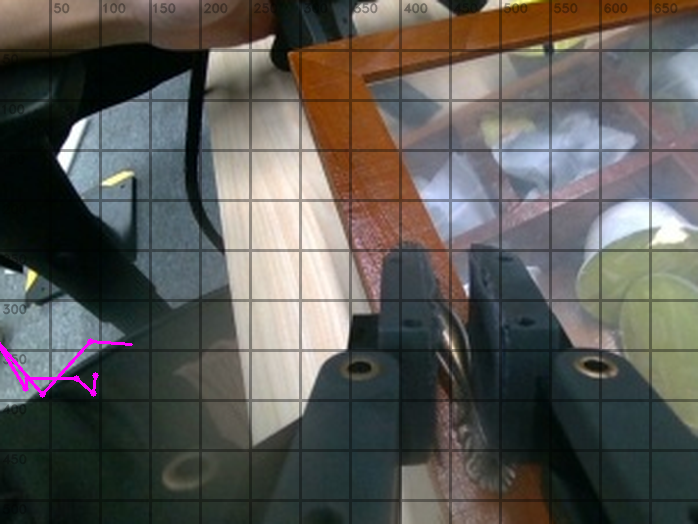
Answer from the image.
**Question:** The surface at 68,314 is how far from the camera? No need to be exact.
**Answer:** About 151 cm.

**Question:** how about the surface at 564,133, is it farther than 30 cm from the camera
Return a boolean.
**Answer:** false

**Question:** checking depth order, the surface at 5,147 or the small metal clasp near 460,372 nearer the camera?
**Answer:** It's the small metal clasp near 460,372.

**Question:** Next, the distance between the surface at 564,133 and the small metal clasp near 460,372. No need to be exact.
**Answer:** That's roughly 13 cm.

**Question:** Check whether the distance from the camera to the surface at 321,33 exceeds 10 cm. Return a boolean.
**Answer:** true

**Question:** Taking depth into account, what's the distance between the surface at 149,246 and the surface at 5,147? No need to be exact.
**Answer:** Straight line: 121 cm.

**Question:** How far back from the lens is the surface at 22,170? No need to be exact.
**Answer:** 38 cm or so.

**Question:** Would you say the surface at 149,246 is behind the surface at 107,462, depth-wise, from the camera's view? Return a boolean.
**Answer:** true

